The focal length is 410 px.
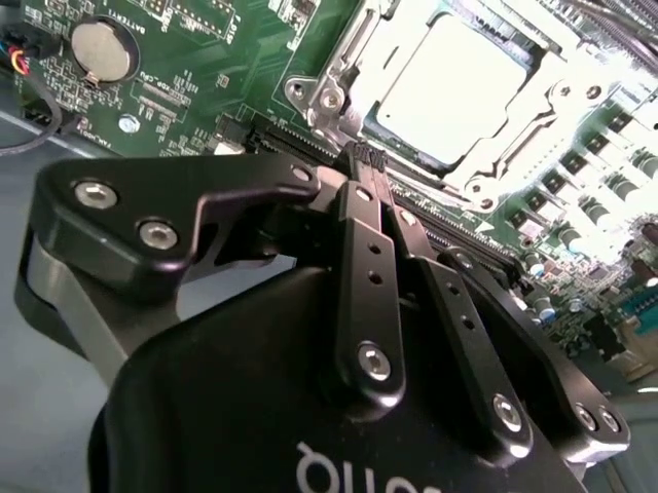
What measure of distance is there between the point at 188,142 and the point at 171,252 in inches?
4.24

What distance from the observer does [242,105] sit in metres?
0.157

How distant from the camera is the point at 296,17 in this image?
13.8 cm

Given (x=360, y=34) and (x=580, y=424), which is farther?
(x=360, y=34)

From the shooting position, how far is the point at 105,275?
0.072 meters

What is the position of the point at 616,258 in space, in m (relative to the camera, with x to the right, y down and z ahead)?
(0.139, 0.006, 0.193)

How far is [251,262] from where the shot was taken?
0.374 feet

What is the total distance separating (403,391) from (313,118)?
11.4 cm

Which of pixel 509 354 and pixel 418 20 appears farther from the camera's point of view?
pixel 418 20

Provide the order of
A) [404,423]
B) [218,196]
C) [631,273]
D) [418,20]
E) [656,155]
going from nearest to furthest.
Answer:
[404,423]
[218,196]
[418,20]
[656,155]
[631,273]

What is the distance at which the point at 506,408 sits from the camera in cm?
7.5

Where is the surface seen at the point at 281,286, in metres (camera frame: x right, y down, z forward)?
(-0.009, 0.009, 0.085)

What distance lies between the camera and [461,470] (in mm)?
67

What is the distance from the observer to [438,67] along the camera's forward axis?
13.9 cm

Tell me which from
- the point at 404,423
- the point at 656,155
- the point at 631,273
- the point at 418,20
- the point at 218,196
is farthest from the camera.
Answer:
the point at 631,273

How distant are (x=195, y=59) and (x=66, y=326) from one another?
0.108 meters

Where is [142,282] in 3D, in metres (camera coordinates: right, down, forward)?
(-0.032, 0.007, 0.071)

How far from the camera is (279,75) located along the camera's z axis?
0.150 metres

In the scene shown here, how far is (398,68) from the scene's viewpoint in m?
0.140

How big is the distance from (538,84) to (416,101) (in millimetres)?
42

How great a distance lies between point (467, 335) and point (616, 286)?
0.538 feet

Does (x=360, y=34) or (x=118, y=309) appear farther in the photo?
(x=360, y=34)

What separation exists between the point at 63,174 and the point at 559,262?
0.204 metres
